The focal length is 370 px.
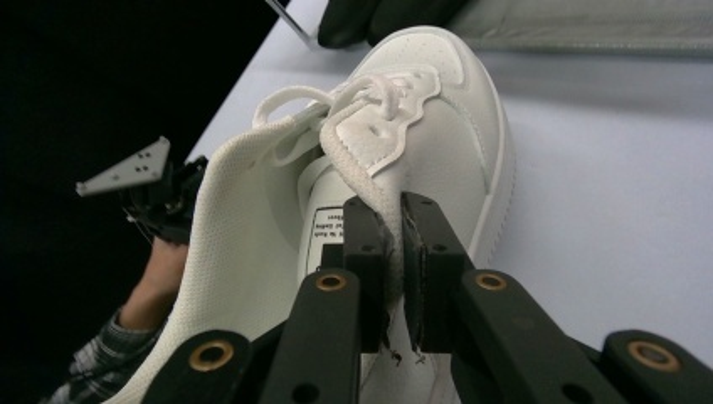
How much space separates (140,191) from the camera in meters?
0.36

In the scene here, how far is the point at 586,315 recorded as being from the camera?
0.19m

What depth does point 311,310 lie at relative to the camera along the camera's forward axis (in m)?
0.06

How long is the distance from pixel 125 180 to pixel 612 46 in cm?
41.3

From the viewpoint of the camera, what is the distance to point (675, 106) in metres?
0.21

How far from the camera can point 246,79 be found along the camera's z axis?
1.920 ft

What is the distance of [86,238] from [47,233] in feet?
0.32

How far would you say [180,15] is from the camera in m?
1.14

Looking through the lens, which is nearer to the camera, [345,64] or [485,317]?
[485,317]

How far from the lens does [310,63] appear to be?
0.48 metres

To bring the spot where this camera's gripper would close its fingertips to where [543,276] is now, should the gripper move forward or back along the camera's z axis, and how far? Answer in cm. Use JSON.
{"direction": "forward", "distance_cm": 10.0}

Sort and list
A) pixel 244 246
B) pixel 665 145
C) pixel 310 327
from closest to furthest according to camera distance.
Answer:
pixel 310 327 → pixel 244 246 → pixel 665 145

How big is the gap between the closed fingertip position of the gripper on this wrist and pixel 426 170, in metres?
0.04

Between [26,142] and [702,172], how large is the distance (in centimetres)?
135.3

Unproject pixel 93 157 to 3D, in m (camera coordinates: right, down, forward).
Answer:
(-0.795, -0.138, 1.100)

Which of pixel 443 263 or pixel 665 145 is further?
pixel 665 145

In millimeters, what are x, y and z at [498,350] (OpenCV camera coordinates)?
(22, 23, 56)

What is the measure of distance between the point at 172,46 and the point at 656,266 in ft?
4.34

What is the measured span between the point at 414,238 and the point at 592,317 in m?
0.16

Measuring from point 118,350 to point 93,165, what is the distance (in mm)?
919

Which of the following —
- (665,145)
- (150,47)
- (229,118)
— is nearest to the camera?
(665,145)

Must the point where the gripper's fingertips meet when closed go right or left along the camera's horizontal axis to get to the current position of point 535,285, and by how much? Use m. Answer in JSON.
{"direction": "right", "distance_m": 0.097}

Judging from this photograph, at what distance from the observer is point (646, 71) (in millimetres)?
224

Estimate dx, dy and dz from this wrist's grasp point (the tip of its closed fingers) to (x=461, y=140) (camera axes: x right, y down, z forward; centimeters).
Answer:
(3.9, -3.6, 5.2)

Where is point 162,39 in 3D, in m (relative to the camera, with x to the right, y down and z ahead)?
(-0.599, -0.508, 1.127)

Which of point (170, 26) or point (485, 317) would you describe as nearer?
point (485, 317)

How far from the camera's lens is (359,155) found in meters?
0.12
